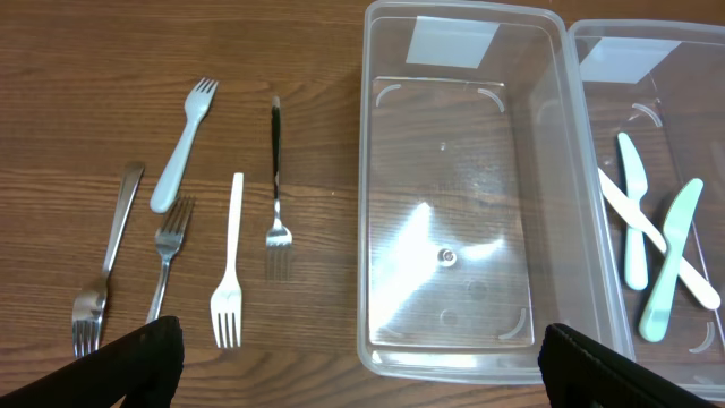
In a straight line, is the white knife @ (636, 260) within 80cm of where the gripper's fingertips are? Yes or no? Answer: Yes
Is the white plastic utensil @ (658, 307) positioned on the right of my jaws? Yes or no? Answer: Yes
